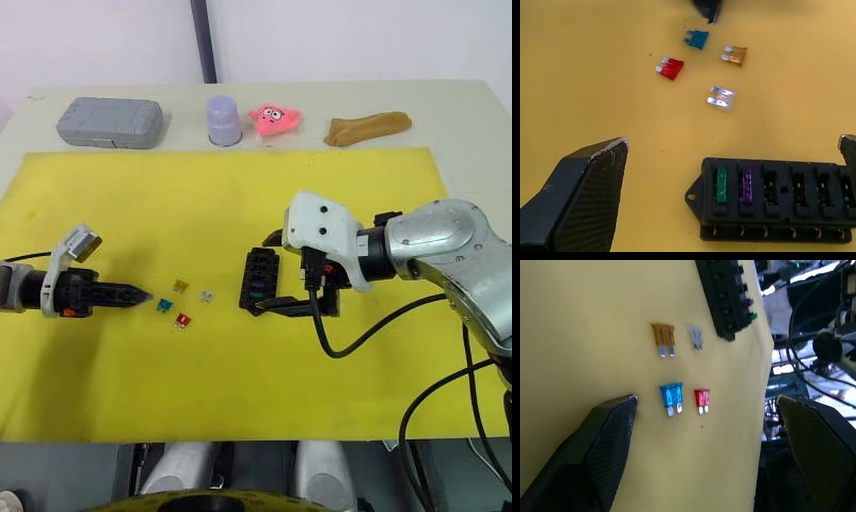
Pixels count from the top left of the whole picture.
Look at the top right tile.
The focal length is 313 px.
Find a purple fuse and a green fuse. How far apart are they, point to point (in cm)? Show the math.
Purple fuse: at (746, 185), depth ≈ 18.3 cm
Green fuse: at (721, 185), depth ≈ 18.2 cm
Difference across the image ≈ 1.5 cm
Depth difference = 18.3 - 18.2 = 0.1 cm
Straight-line distance = √(difference across the image² + depth difference²) = √(1.5² + 0.1²) = 1.5 cm
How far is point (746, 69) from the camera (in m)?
0.258
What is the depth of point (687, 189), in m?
0.203
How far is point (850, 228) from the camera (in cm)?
17.9
